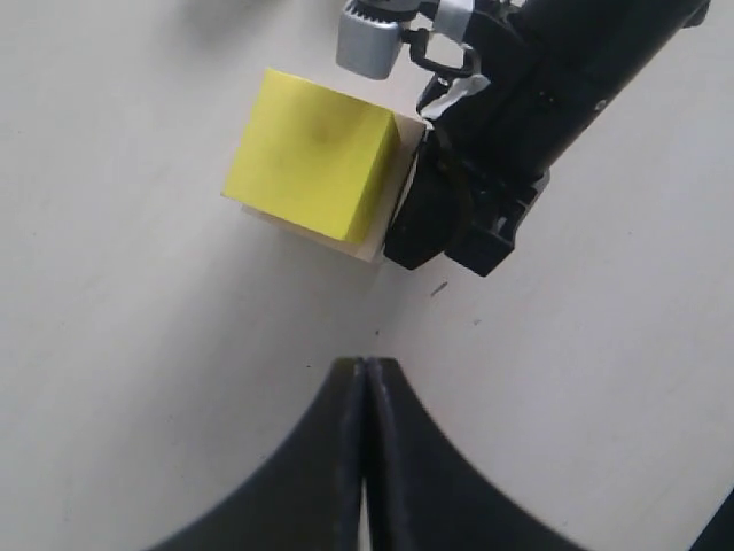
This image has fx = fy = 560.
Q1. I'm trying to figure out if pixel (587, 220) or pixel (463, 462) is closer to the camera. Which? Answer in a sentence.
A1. Pixel (463, 462) is nearer the lens.

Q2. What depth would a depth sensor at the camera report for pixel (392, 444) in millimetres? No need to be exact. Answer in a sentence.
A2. Its depth is about 83 mm.

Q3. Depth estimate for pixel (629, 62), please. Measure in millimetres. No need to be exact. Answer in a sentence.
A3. That's 197 mm.

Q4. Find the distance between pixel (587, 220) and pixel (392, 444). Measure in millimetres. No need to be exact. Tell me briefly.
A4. Close to 317 mm.

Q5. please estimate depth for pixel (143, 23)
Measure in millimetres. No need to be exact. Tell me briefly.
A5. Looks like 403 mm.

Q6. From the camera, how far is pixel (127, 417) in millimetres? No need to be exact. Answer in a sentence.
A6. Its depth is about 399 mm.

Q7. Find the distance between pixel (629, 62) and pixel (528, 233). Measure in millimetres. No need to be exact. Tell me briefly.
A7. About 180 mm, straight-line.

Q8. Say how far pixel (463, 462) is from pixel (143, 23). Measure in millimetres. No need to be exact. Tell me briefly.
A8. Roughly 412 mm.

